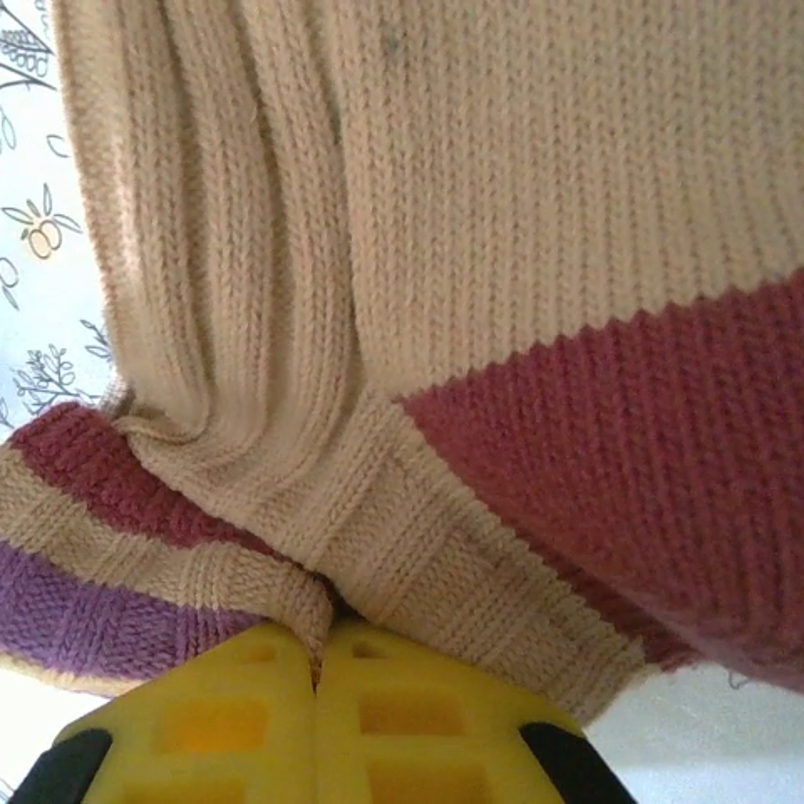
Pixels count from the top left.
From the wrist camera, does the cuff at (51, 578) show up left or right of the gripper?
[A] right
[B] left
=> B
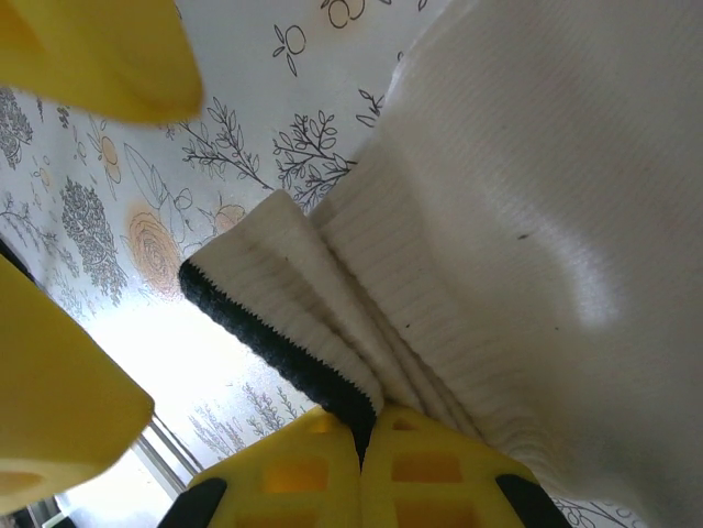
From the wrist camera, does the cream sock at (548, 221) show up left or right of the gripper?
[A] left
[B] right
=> B
